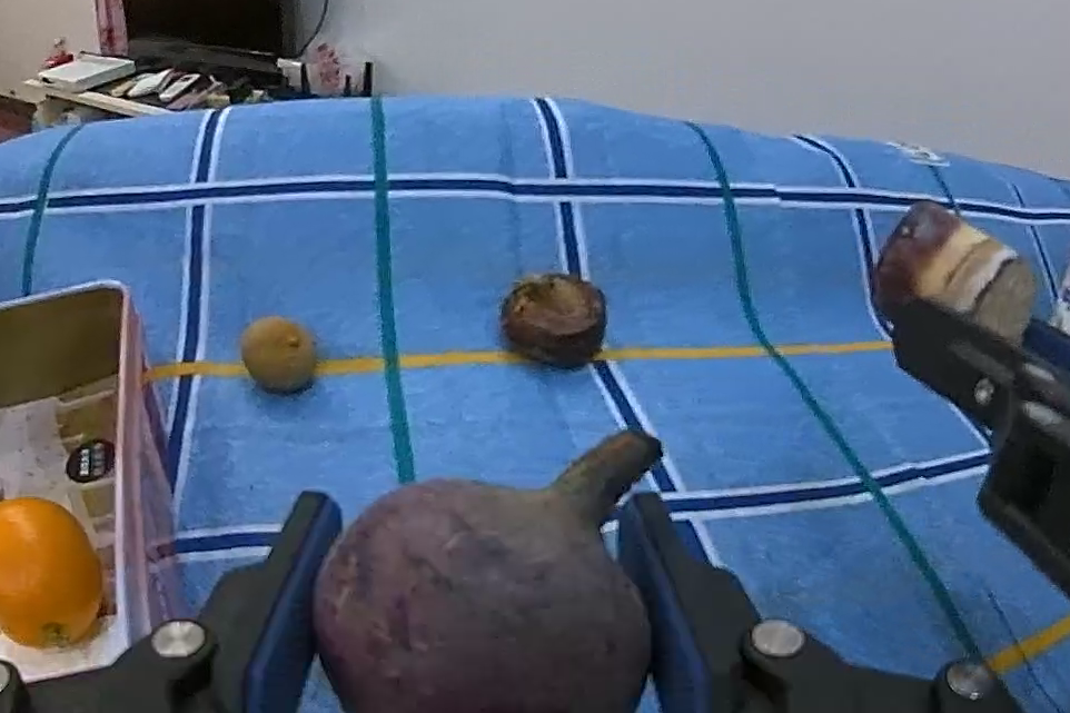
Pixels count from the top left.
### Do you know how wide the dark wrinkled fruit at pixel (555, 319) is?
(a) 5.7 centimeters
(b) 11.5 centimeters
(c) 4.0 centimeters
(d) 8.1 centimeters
c

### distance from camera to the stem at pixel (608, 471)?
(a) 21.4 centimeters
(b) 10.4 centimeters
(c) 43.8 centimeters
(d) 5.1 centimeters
b

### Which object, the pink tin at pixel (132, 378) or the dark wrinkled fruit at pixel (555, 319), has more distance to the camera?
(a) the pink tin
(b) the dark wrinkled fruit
b

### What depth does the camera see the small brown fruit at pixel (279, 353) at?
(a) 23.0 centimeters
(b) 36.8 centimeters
a

